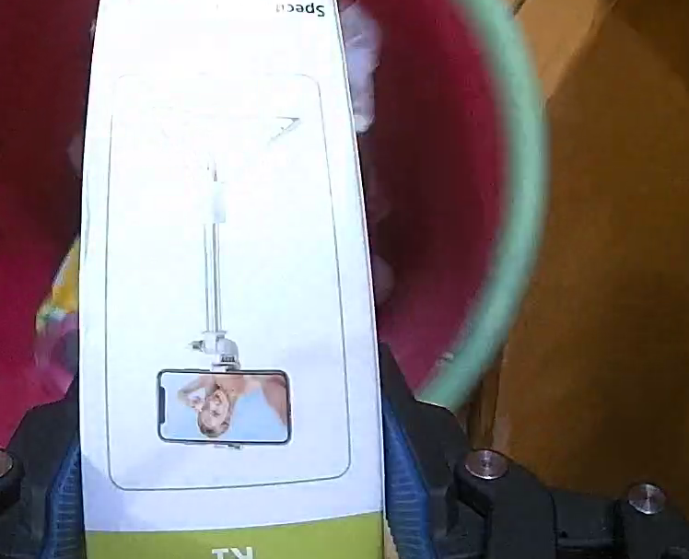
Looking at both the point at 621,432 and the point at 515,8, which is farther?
the point at 515,8

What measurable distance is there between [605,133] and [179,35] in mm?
298

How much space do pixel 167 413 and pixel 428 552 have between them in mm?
49

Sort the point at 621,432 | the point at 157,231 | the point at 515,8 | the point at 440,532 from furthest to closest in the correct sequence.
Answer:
the point at 515,8, the point at 621,432, the point at 157,231, the point at 440,532

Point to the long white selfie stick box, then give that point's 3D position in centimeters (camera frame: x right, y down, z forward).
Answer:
(235, 182), at (-2.0, -1.8, 10.4)

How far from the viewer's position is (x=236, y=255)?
102mm

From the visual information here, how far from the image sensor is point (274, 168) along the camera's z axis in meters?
0.107

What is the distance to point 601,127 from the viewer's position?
0.324 metres

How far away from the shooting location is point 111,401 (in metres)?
0.091

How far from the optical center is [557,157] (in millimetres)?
321

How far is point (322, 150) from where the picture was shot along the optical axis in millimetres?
111

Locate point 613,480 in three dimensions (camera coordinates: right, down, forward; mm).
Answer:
(169, 126, 308)

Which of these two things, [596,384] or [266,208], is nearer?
[266,208]

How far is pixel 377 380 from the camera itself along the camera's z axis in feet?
0.344

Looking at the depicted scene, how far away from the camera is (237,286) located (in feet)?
0.331

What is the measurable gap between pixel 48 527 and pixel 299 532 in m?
0.044

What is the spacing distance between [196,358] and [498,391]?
0.245 meters

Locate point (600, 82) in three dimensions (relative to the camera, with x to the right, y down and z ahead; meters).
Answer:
(0.171, -0.120, 0.325)
